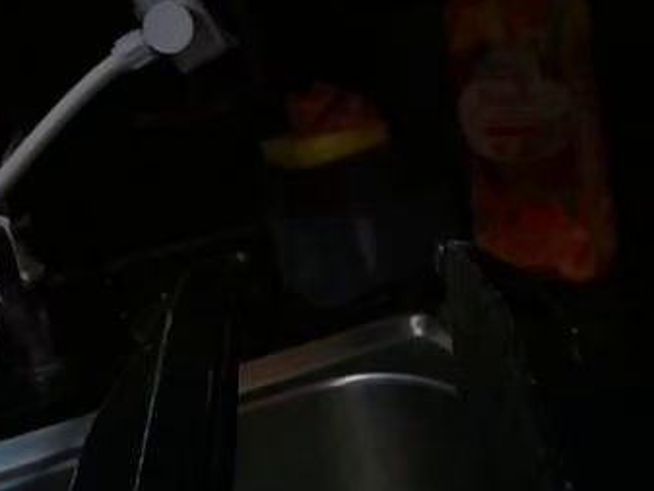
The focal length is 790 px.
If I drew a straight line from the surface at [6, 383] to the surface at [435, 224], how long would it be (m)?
The distance is about 0.32 meters.
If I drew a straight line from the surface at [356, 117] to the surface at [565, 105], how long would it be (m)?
The distance is about 0.14 meters.
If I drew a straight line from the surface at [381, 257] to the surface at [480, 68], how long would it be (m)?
The distance is about 0.15 meters.
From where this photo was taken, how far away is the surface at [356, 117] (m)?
Approximately 0.54 meters.
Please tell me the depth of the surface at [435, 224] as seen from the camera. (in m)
Around 0.58 meters.
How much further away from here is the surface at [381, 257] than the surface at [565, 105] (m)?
By about 0.08 meters.
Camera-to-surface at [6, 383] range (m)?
Close to 0.54 meters.
